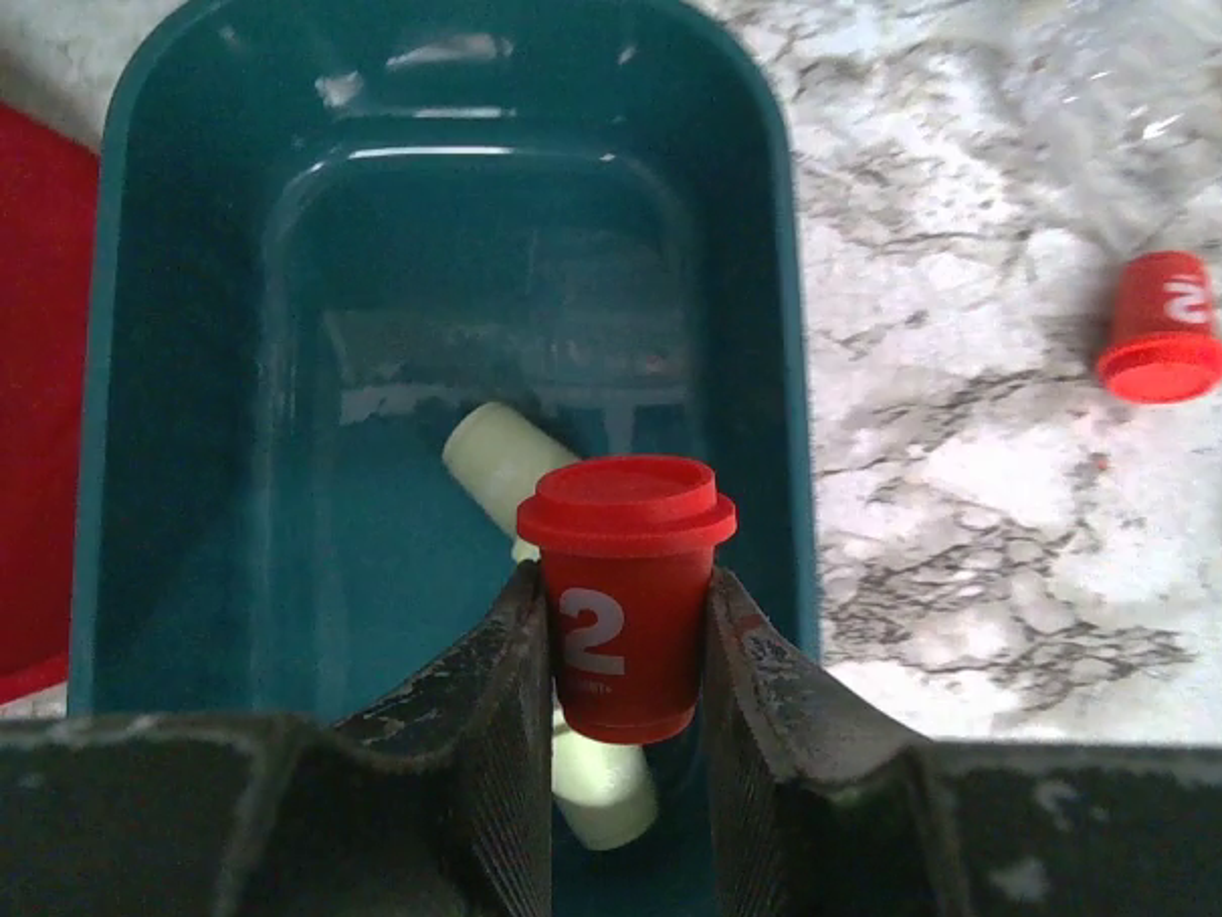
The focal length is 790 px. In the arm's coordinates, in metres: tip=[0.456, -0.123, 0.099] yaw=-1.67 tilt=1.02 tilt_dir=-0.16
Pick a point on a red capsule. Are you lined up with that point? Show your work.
Red capsule: pixel (627, 530)
Spot straight below the gripper: (612, 582)
Gap right in the image ≈ 0.000 m
Gap up in the image ≈ 0.007 m
Image right, in the arm's axes = (cos(yaw), sin(yaw)) = (cos(-1.67), sin(-1.67)) = (-0.099, -0.995)
Image up, in the arm's axes = (-sin(yaw), cos(yaw)) = (0.995, -0.099)
Move = gap right × image right + gap up × image up = 0.000 × (-0.099, -0.995) + 0.007 × (0.995, -0.099) = (0.007, -0.001) m
Goal = tip + move = (0.456, -0.123) + (0.007, -0.001) = (0.463, -0.124) m
Length of the move = √(0.007² + (-0.001)²) = 0.007 m
Lined up (within 0.02 m)? 0.007 < 0.02, so yes
